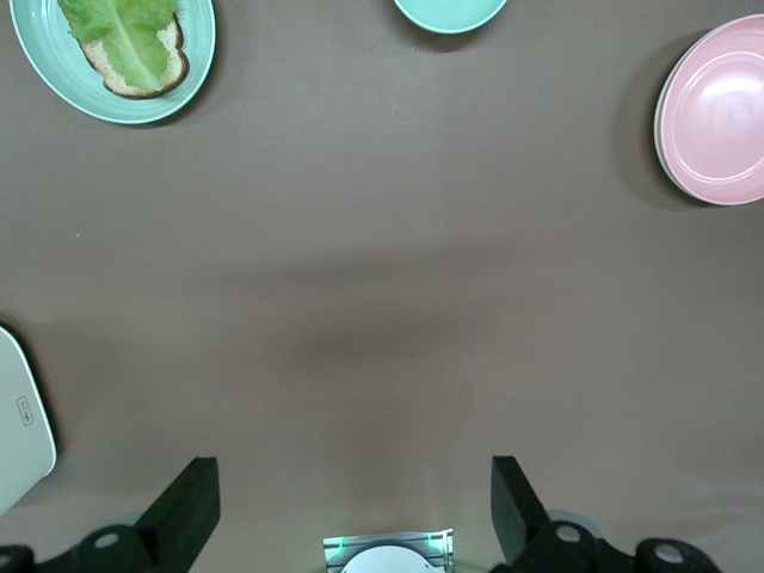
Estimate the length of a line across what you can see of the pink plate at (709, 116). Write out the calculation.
Real span ≈ 18.2 cm
Edges: (709, 32), (709, 202)
Apparent span = 202 − 32 = 170 px
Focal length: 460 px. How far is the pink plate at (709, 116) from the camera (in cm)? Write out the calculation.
Depth = focal length × real span ÷ apparent span = 460 × 18.2 ÷ 170 = 49.2 cm
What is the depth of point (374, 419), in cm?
63.1
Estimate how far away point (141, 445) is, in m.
0.630
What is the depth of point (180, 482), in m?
0.131
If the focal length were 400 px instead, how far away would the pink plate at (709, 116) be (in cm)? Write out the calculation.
Depth = focal length × real span ÷ apparent span = 400 × 18.2 ÷ 170 = 42.8 cm
